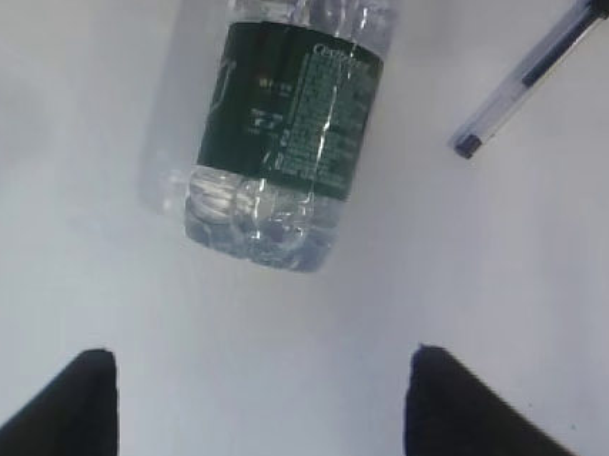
- Distance (the bottle @ (291, 110), the pen @ (591, 16)) (metres): 0.15
- the pen @ (591, 16) vs the bottle @ (291, 110) farther: pen
- point (410, 315) to point (265, 227) straight line (metres): 0.10
- depth of point (114, 344) (metres): 0.29
- range to point (343, 13) (metres): 0.24
- farther of point (265, 227) and point (72, 426): point (265, 227)
